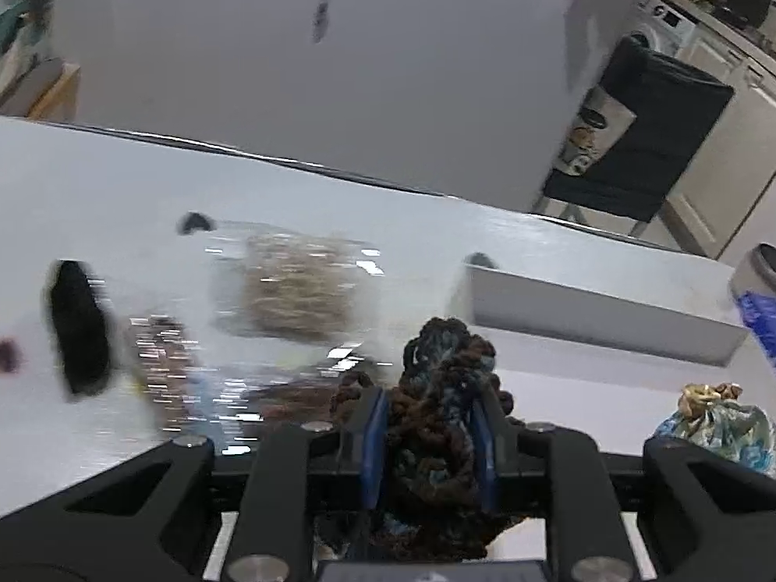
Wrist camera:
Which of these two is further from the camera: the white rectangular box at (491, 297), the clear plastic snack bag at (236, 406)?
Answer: the white rectangular box
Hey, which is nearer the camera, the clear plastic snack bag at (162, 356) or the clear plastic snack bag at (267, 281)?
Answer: the clear plastic snack bag at (162, 356)
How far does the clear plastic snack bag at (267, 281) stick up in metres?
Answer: around 0.035 m
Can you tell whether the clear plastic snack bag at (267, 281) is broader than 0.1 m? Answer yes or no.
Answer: no
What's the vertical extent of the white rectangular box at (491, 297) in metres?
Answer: around 0.042 m
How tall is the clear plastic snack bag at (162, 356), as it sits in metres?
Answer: around 0.023 m
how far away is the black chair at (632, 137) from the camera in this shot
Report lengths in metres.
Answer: around 1.337 m
